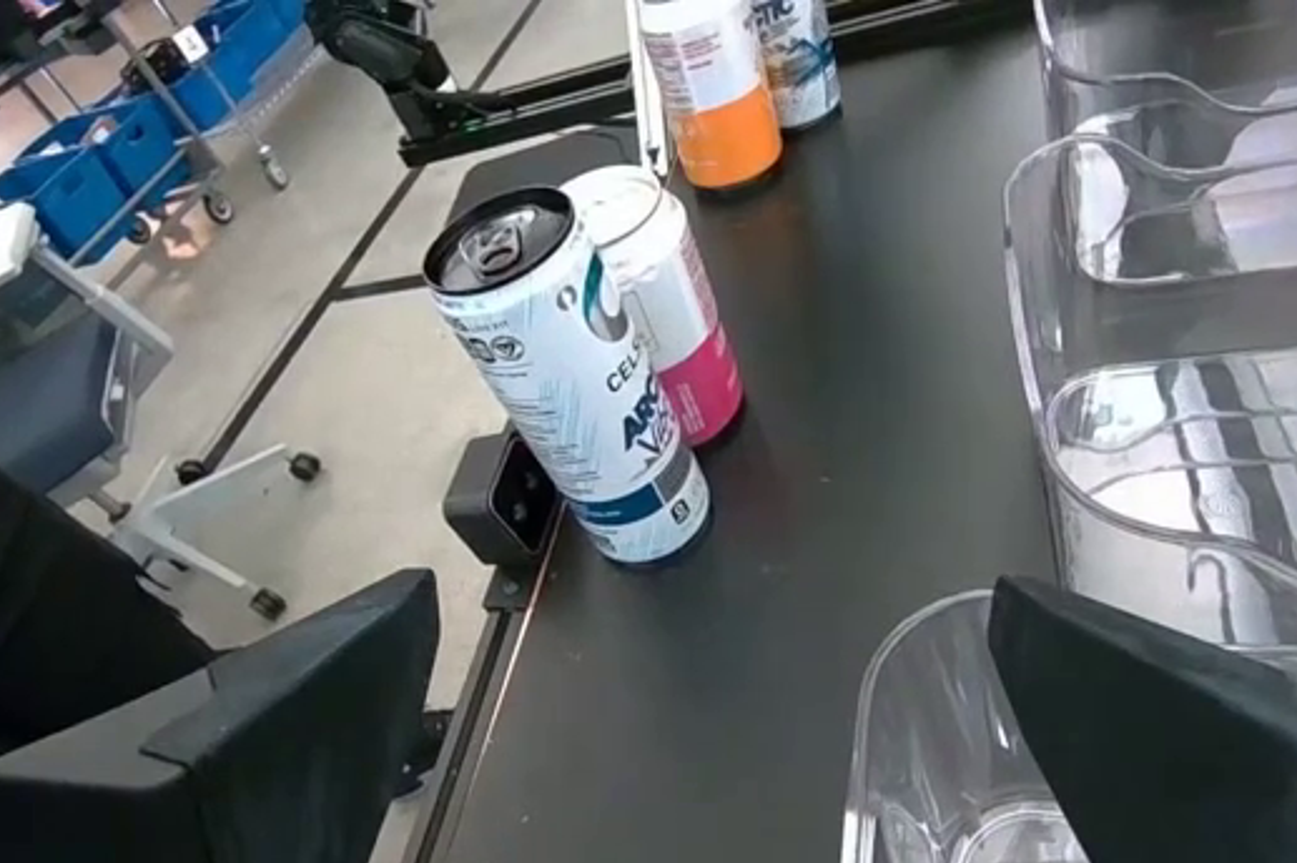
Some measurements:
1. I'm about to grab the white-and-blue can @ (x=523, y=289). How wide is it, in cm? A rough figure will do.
5
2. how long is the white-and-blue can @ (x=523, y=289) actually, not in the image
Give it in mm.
157
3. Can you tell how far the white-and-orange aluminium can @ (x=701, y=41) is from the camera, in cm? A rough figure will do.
46
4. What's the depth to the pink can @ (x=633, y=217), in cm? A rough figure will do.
31
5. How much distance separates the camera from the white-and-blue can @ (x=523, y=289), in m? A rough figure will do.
0.25
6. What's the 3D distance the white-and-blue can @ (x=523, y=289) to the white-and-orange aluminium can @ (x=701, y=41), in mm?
285
